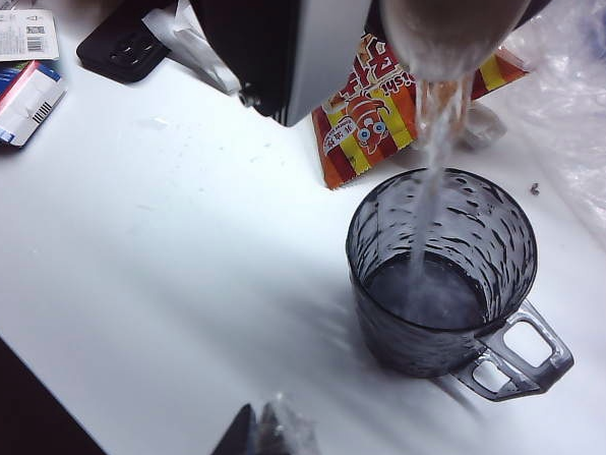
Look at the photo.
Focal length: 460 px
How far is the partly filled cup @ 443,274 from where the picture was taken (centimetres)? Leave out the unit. 27.5
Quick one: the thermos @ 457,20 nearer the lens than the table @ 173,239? yes
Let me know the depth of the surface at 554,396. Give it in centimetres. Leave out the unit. 24.6
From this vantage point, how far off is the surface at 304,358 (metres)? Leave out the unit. 0.273
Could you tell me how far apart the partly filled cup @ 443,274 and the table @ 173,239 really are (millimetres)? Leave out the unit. 183
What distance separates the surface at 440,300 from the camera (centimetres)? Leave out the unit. 27.0
